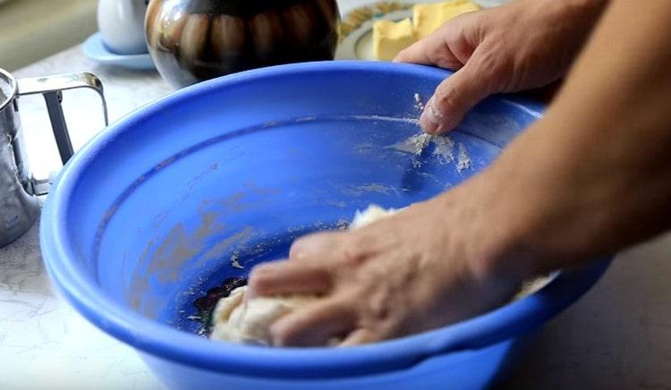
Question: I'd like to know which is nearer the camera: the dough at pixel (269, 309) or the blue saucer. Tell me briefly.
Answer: I'd say the dough.

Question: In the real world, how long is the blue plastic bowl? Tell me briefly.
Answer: It measures roughly 38.8 cm.

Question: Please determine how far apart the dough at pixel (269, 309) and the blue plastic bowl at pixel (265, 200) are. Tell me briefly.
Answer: Somewhere around 22.1 cm.

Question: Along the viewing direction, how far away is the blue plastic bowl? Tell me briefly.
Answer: Estimated at 87.6 cm.

